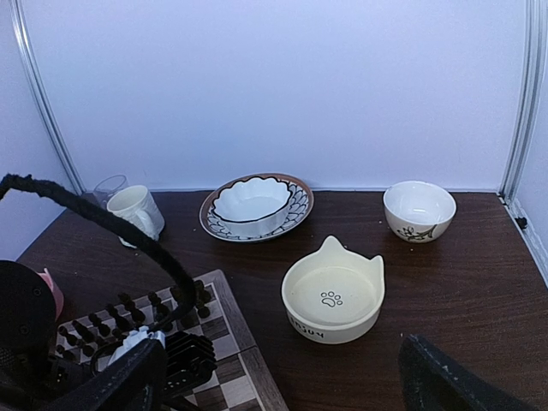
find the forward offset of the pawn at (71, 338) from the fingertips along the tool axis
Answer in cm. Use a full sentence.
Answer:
The forward offset of the pawn at (71, 338) from the gripper's fingertips along the tool axis is 13.9 cm.
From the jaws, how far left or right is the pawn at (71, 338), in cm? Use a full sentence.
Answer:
Seen from the wrist camera, the pawn at (71, 338) is offset from the fingertips by 29.2 cm to the left.
